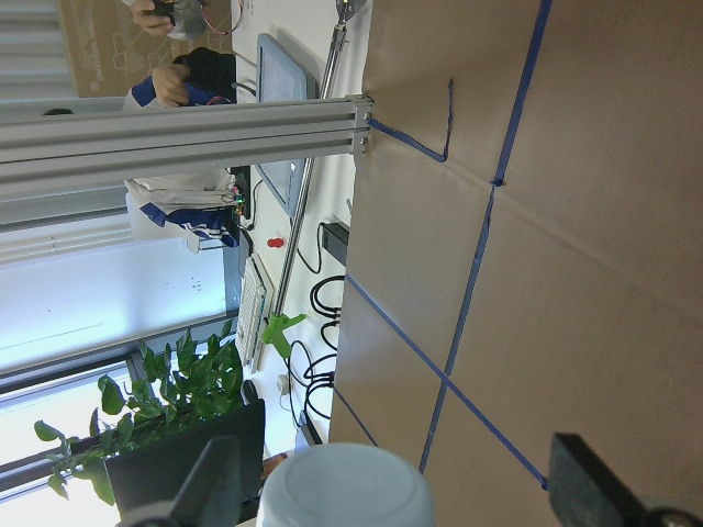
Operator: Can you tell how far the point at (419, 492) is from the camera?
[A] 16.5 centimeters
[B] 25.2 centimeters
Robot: A
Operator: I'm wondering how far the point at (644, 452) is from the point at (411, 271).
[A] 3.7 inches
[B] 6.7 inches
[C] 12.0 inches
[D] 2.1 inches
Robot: C
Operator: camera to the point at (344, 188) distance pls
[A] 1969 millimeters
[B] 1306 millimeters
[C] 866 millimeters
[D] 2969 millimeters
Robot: C
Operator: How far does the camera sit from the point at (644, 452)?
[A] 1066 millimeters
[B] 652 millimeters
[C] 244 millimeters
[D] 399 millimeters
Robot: D
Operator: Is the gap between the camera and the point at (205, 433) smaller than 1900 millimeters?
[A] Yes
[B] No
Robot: A
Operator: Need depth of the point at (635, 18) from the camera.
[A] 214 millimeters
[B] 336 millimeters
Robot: B
